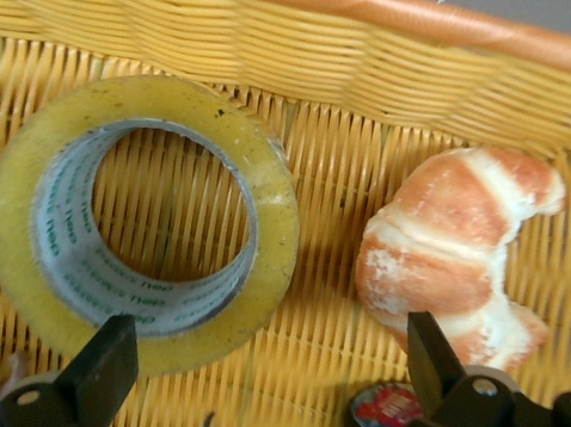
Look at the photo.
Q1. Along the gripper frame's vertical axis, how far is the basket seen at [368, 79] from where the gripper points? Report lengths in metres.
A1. 0.086 metres up

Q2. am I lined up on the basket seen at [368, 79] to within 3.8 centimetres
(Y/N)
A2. N

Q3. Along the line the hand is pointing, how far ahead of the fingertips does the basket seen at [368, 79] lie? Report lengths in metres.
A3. 0.024 metres

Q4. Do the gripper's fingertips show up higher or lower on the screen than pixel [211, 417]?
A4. higher

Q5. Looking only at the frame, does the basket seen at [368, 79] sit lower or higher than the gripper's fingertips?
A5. higher

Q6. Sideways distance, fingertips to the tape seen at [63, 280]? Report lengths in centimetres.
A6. 8.1 centimetres to the left

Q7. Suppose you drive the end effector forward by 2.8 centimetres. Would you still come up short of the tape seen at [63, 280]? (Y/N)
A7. N

